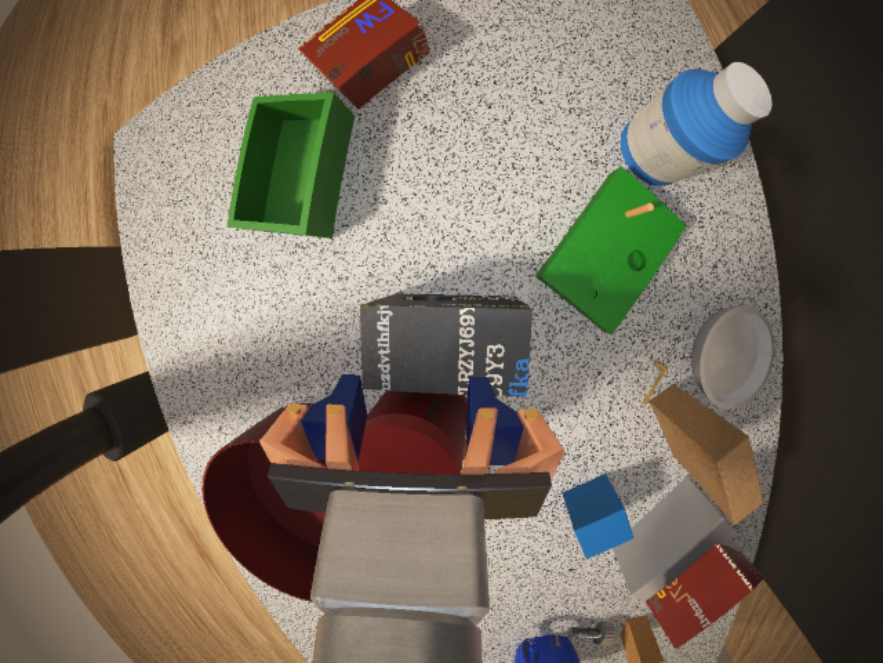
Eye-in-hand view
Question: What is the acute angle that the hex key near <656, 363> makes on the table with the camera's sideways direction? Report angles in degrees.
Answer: 62

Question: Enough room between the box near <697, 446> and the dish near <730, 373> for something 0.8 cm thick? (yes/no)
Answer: yes

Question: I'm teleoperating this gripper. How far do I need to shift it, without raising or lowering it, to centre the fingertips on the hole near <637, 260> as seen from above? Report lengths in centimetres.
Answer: 14.2

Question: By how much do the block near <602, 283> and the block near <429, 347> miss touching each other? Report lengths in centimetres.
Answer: 1.9

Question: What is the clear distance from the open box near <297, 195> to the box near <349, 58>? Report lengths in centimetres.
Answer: 0.5

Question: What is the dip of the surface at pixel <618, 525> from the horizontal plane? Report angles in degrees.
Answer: 0

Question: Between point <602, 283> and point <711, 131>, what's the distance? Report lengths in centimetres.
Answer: 11.8

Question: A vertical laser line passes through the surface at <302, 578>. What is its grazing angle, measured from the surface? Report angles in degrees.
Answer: 1

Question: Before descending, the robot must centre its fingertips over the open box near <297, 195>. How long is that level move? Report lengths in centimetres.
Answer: 16.7

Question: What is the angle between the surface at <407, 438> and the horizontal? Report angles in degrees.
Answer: 58

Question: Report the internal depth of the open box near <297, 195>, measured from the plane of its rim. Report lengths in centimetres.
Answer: 4.0

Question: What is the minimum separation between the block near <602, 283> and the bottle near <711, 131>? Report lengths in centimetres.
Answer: 1.4

